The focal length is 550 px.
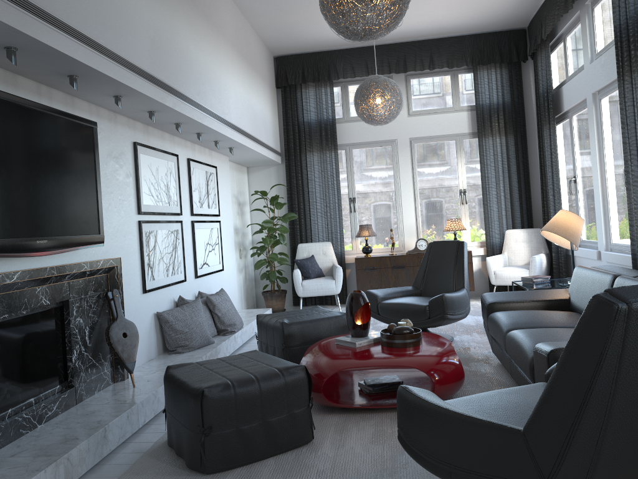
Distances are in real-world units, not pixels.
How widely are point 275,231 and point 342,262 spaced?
3.60 ft

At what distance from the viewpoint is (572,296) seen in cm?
380

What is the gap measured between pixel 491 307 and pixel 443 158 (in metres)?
3.52

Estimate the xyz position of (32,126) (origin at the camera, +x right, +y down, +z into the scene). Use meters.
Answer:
(-1.38, -0.44, 2.66)

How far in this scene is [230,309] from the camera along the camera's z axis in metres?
4.88

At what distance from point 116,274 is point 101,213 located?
442mm

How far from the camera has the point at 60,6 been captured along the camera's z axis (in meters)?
2.49

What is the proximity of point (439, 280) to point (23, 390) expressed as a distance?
3325 millimetres

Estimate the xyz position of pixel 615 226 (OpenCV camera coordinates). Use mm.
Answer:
(2680, 85, 4994)

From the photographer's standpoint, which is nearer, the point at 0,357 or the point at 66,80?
the point at 0,357

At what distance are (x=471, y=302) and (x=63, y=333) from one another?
15.7 ft

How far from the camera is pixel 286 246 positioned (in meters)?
6.84

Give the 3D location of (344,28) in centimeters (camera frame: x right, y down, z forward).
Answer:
(13, -100, 293)

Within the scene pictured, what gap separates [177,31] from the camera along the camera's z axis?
3.91 metres

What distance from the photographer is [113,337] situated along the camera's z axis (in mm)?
3252

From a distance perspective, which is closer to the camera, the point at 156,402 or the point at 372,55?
the point at 156,402

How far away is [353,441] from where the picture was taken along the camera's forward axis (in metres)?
2.60

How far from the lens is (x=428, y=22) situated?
254 inches

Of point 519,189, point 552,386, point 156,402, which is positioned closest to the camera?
point 552,386

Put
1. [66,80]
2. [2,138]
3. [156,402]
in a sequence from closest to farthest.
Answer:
[2,138], [66,80], [156,402]

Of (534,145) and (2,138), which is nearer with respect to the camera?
(2,138)

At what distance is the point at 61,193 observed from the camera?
112 inches

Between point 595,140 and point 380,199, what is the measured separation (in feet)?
9.08
